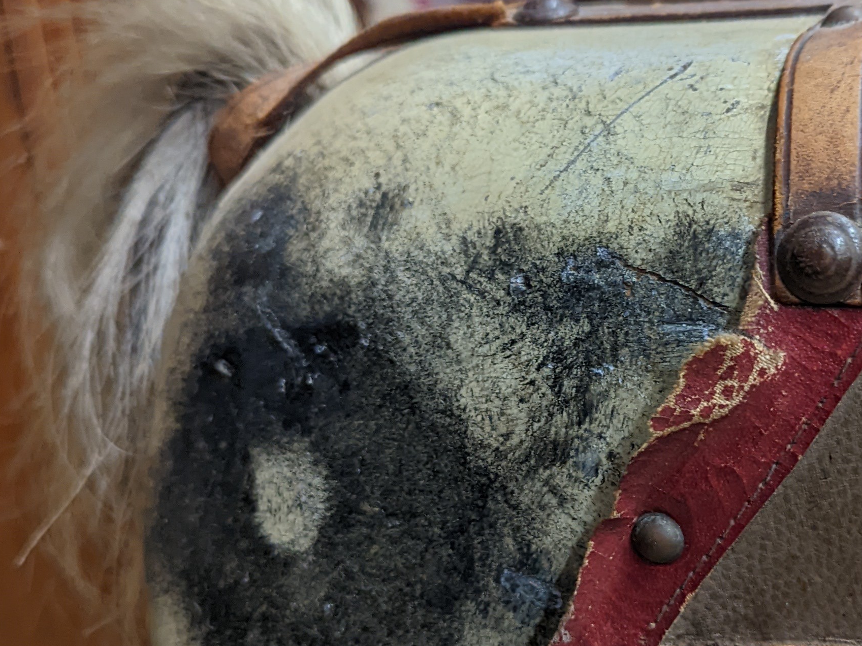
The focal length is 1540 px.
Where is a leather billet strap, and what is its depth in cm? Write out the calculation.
Position in the image: (831, 145)
Endpoints: (818, 298), (847, 0)
Size in pixels = √((847 − 818)² + (298 − 0)²) = 299 px
Actual size ≈ 6.5 cm
Distance from the camera = focal length × actual size / size in pixels = 1540 × 6.5 / 299 = 33.5 cm
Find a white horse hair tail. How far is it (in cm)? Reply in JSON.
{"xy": [145, 185], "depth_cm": 44.2}
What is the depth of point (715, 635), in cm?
34.9
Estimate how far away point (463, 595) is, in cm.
35.8
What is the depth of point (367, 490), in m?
0.360
